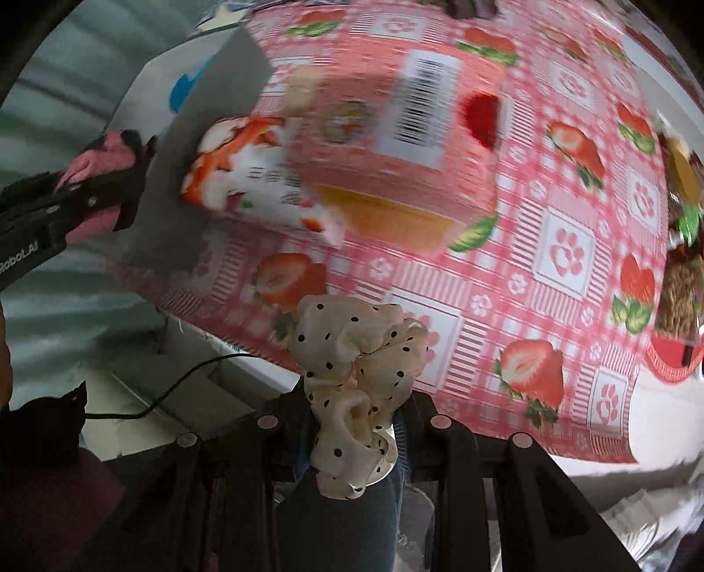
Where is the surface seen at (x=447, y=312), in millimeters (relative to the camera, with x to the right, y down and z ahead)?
(79, 10, 221)

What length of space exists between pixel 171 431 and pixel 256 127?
0.657 metres

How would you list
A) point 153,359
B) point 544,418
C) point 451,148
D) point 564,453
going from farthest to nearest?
point 153,359 > point 544,418 > point 564,453 > point 451,148

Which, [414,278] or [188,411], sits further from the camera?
[188,411]

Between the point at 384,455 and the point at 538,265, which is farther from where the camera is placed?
the point at 538,265

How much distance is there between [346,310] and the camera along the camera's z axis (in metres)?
0.097

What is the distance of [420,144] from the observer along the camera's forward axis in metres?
0.078

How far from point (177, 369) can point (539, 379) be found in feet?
2.996

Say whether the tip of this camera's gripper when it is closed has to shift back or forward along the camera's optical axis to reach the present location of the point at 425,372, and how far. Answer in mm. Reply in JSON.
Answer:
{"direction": "forward", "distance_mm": 83}

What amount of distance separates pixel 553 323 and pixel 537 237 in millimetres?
81

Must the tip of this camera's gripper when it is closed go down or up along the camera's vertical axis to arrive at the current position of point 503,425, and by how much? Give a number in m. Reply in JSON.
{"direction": "down", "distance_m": 0.065}

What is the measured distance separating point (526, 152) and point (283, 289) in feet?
0.912

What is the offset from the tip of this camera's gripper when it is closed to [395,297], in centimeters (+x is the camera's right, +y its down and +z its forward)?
(3.3, -3.9, 9.9)

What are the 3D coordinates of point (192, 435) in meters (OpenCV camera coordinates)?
(-0.049, 0.041, 0.064)

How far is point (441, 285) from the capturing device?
0.222 meters

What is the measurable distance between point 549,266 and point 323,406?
234 millimetres

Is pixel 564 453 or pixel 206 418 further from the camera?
pixel 206 418

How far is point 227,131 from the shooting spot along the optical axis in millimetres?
184

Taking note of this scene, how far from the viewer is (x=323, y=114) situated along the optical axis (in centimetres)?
8.4

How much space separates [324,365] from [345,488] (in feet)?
0.155

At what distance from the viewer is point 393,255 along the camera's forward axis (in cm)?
22.9

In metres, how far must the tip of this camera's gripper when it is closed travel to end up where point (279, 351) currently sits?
0.109

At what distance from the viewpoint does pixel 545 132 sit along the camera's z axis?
19.4cm

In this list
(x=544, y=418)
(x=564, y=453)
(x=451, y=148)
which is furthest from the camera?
(x=544, y=418)

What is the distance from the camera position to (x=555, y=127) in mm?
191

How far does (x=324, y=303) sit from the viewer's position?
9.9cm

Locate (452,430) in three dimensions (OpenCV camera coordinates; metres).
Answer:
(0.029, 0.039, 0.071)
